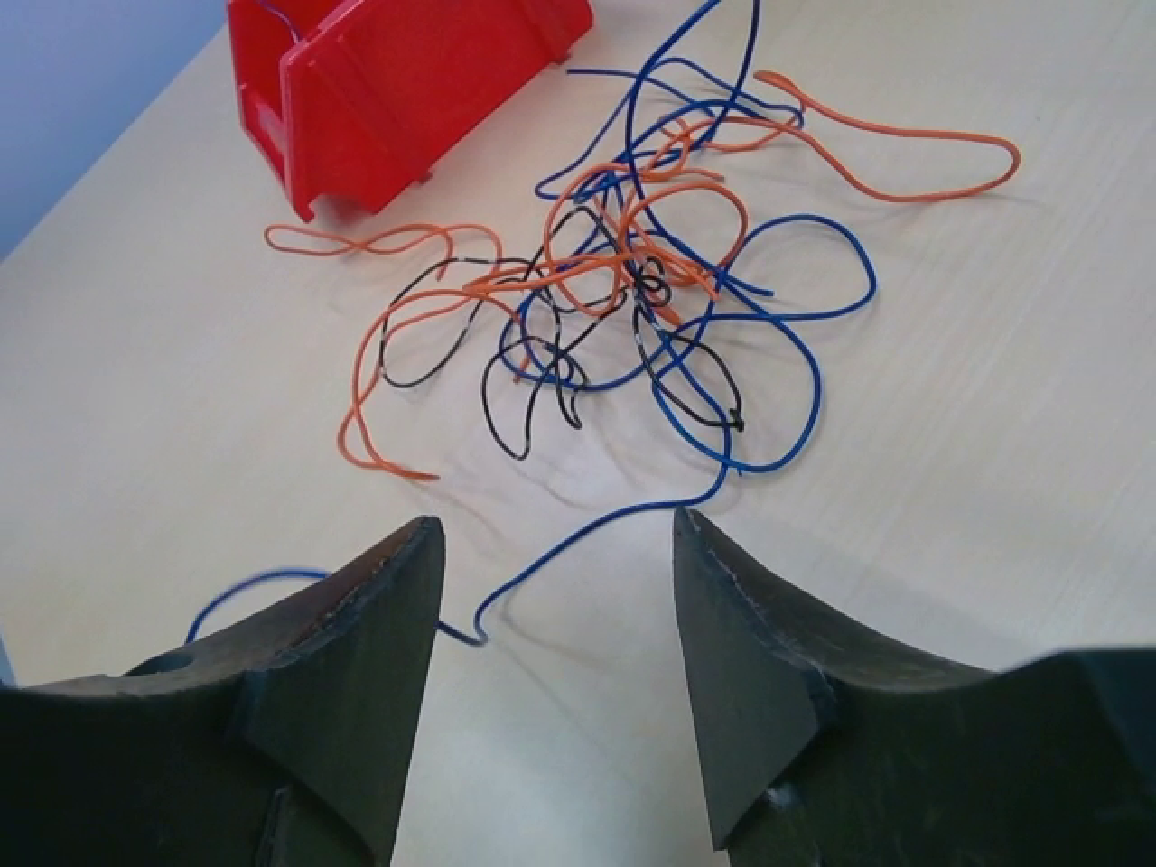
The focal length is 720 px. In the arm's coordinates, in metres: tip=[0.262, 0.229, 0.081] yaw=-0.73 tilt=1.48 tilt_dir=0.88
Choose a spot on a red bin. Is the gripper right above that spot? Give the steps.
Red bin: at (358, 91)
Spot straight below the gripper: (657, 625)
Error right in the image ≈ -0.096 m
Error up in the image ≈ 0.228 m
Image right, in the arm's axes = (cos(yaw), sin(yaw)) = (cos(-0.73), sin(-0.73)) = (0.745, -0.667)
Image up, in the arm's axes = (-sin(yaw), cos(yaw)) = (0.667, 0.745)
Move = error right × image right + error up × image up = -0.096 × (0.745, -0.667) + 0.228 × (0.667, 0.745) = (0.081, 0.234) m
New position = tip + move = (0.262, 0.229) + (0.081, 0.234) = (0.343, 0.463) m
Length of the move = √(0.081² + 0.234²) = 0.248 m
Lined up (within 0.02 m)? 0.248 ≥ 0.02, so no
